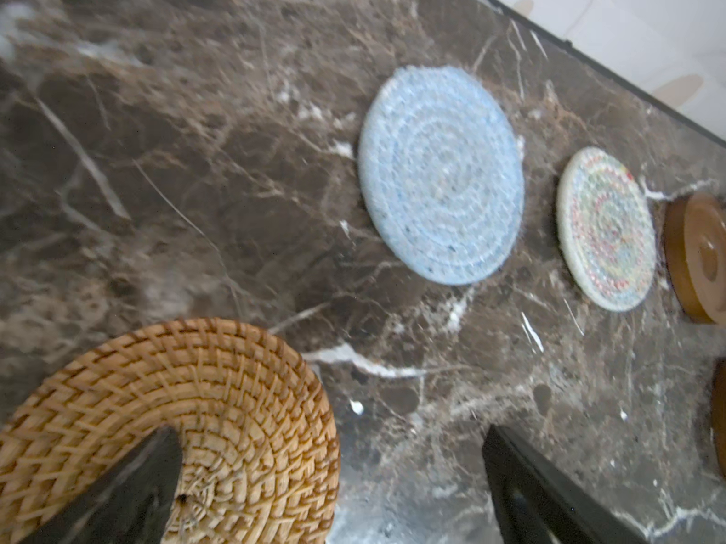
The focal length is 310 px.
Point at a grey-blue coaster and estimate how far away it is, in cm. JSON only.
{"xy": [439, 160], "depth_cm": 15.5}
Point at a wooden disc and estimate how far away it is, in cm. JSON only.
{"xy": [700, 244], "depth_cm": 26.2}
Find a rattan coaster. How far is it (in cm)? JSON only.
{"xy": [207, 376], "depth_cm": 10.4}
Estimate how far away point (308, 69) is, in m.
0.14
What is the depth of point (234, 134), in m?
0.12
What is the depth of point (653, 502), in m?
0.21
